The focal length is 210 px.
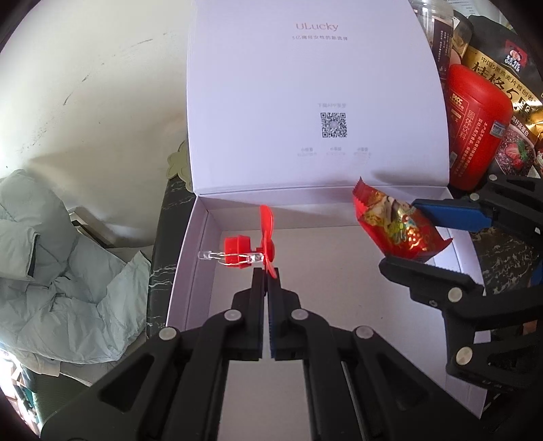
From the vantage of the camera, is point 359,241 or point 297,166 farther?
point 359,241

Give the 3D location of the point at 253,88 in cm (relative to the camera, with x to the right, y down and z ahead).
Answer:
(-0.8, -9.6, 13.4)

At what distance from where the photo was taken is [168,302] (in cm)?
17.5

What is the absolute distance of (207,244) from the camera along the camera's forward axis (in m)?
0.169

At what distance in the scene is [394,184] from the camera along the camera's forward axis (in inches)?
5.53

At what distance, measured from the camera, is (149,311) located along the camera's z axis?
17.1 cm

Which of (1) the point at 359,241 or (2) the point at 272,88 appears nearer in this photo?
(2) the point at 272,88

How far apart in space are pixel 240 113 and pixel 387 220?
12.3 centimetres

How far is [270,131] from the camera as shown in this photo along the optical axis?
0.465 ft

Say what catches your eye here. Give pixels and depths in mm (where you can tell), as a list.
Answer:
- open white box (190, 258): 145 mm
- dark marbled tabletop (492, 265)
- clear LED (208, 255)

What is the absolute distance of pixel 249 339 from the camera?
7.0 centimetres

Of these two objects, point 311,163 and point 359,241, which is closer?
point 311,163

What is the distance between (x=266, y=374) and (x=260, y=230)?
0.428ft

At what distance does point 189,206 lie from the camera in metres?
0.239

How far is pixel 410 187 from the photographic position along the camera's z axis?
13.9cm

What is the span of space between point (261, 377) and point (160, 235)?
0.606 feet

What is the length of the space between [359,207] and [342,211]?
72mm

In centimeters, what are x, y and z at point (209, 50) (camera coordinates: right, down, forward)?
(-4.6, -13.9, 12.8)
